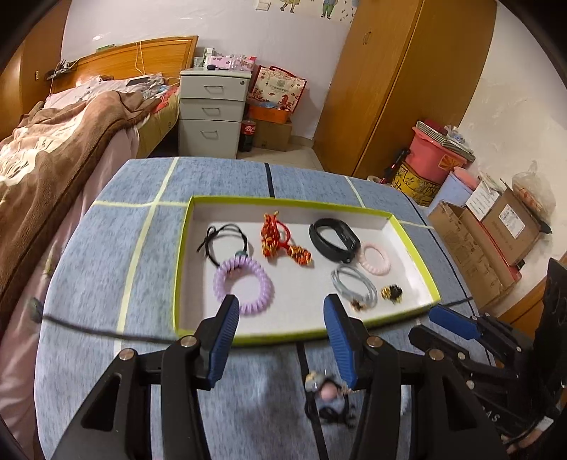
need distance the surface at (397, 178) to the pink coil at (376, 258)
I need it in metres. approximately 0.978 m
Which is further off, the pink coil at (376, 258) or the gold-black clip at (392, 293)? the pink coil
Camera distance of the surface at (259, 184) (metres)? approximately 0.312 m
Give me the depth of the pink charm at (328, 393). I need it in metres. approximately 0.139 m
